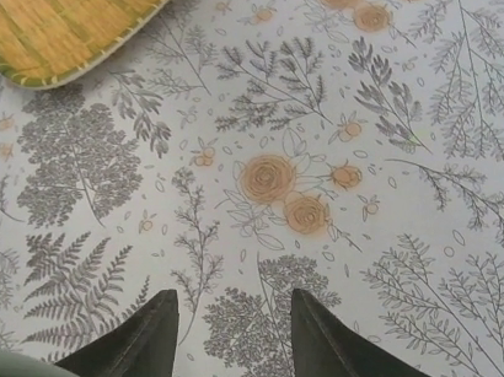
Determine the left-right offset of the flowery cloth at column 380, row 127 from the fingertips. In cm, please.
right by 10.2
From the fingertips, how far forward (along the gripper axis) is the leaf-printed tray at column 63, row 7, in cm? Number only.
37.5
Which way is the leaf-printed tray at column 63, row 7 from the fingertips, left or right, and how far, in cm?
left by 16.4
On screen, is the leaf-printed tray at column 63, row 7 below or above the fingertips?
above
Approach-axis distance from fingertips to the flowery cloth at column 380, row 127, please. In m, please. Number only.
0.201
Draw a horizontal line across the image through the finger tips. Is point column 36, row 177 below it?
no
